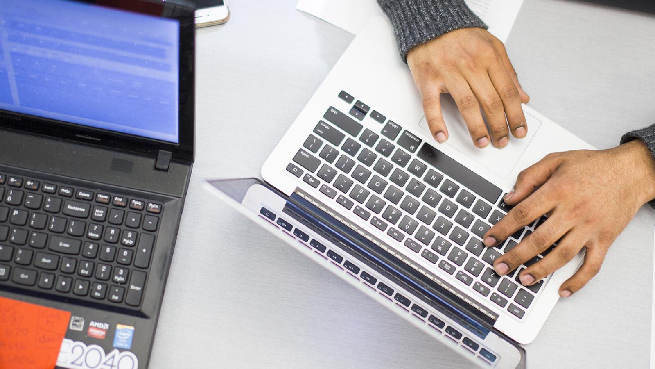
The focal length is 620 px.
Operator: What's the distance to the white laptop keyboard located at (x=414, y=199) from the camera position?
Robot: About 60.5 cm.
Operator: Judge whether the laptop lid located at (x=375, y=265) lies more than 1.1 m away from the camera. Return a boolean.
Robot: False
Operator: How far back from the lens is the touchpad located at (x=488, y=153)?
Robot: About 63.4 cm.
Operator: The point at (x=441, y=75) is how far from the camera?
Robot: About 64.9 cm.
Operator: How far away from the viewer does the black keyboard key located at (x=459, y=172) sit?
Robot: About 61.9 cm.
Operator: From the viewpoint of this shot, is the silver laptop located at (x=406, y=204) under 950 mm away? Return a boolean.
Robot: True
